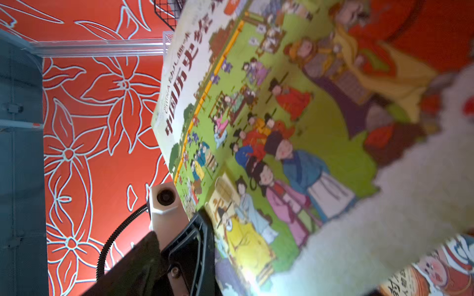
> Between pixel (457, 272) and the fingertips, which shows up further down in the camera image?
pixel (457, 272)
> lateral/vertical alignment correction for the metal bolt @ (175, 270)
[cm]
4.7 cm left, 6.6 cm down
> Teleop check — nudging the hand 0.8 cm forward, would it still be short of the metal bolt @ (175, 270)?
yes
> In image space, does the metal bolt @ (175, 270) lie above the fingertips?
no
